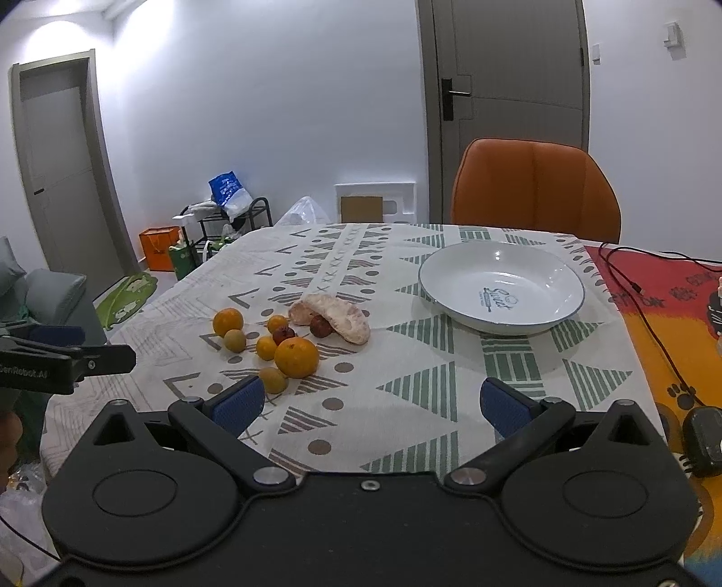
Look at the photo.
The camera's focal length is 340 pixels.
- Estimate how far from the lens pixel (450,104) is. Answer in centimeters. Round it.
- approximately 148 cm
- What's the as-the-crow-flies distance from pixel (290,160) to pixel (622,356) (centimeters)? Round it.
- approximately 193 cm
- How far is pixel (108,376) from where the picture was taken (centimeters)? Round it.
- approximately 32 cm
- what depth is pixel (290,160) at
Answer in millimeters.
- approximately 1837 mm
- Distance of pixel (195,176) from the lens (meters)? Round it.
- approximately 2.01 m
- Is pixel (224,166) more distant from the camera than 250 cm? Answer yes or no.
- no
